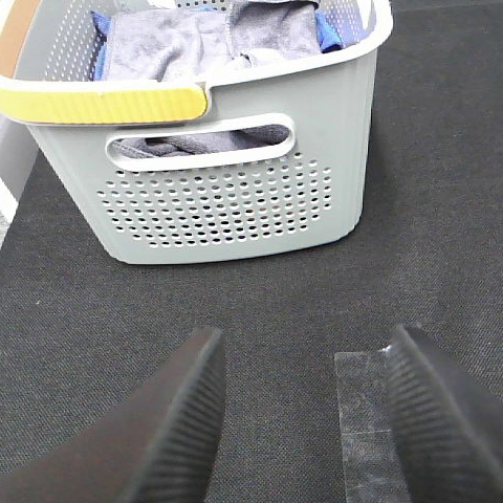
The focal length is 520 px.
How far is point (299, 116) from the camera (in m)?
0.331
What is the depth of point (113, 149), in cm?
33.4
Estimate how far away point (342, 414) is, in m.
0.360
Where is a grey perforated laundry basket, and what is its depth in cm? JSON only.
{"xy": [286, 196], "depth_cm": 39.0}
